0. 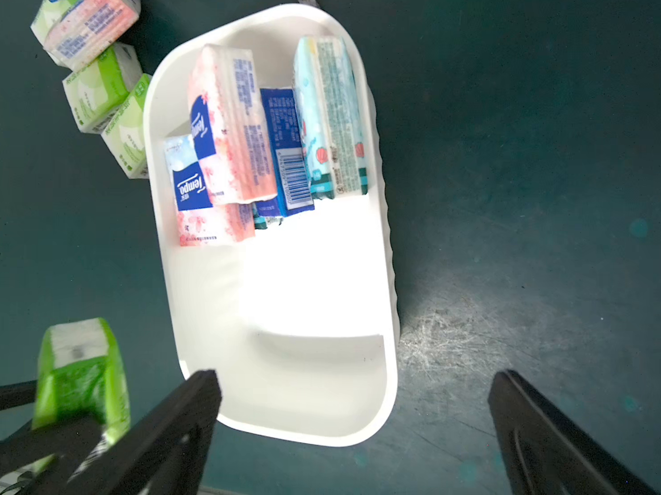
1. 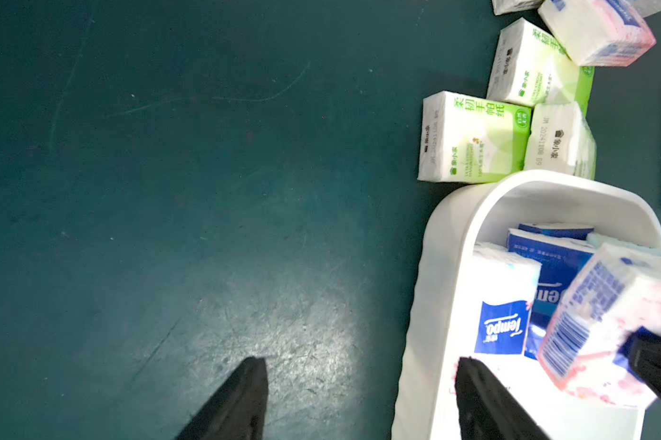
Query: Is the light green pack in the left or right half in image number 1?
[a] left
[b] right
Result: [b] right
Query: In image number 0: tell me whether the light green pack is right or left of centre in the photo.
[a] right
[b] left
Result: [b] left
